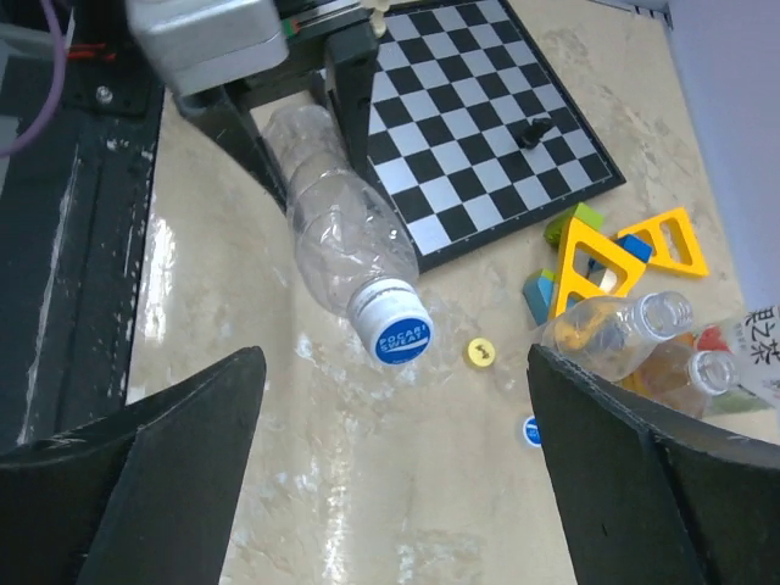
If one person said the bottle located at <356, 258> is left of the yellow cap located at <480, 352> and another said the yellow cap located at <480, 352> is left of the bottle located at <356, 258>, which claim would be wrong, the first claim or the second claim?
The second claim.
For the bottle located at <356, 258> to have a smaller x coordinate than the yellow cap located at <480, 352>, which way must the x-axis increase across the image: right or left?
Right.
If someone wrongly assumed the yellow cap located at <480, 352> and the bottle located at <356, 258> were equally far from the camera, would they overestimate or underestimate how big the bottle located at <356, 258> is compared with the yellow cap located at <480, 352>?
Overestimate.
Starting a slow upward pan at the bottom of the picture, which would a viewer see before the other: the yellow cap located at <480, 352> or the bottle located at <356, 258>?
The yellow cap.
